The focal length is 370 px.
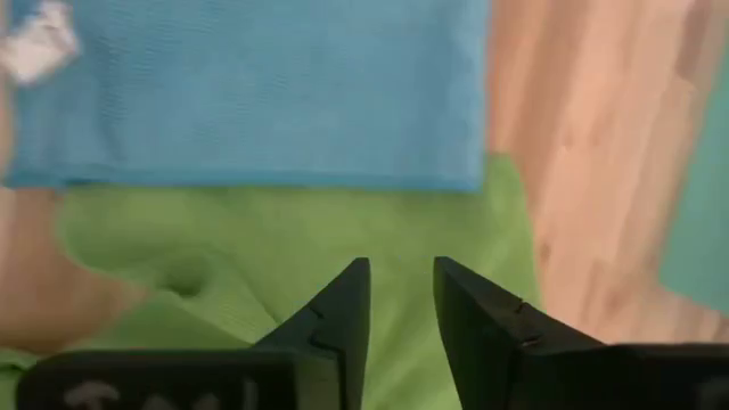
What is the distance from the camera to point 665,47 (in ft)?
0.863

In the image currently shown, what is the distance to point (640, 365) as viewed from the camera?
35mm

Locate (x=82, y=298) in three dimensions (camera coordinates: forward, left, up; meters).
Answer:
(0.149, 0.116, -0.038)

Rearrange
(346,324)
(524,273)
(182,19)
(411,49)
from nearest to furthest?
(346,324) < (182,19) < (411,49) < (524,273)

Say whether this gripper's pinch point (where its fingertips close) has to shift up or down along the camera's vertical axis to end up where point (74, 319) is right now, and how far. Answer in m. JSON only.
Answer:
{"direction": "down", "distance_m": 0.027}

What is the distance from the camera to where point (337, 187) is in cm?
18.3

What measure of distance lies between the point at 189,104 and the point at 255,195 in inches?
1.84

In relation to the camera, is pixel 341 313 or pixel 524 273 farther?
pixel 524 273

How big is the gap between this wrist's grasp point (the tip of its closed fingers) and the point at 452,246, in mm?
109

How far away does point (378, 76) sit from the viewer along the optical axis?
7.23 inches

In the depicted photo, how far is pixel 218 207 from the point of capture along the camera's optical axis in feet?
0.530

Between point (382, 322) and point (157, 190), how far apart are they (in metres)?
0.126

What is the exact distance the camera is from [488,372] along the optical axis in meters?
0.069

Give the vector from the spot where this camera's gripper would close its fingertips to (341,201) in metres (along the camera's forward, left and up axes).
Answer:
(0.074, 0.023, 0.021)

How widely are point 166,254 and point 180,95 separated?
0.220ft

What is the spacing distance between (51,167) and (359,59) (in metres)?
0.136

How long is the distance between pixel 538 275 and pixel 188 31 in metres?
0.243

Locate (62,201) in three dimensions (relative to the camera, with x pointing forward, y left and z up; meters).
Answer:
(0.144, 0.119, 0.002)

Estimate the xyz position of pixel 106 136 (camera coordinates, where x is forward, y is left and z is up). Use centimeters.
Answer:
(14.5, 10.3, 2.8)

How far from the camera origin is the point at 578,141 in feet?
0.800

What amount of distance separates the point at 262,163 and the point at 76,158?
7.1 cm

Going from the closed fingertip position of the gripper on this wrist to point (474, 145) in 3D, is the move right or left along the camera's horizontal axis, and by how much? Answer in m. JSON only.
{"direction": "right", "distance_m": 0.050}

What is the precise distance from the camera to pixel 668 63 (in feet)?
0.874

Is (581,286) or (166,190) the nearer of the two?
(166,190)

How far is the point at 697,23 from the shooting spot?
272 millimetres

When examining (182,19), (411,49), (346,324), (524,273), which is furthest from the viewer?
(524,273)

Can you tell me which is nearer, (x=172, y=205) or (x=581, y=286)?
(x=172, y=205)
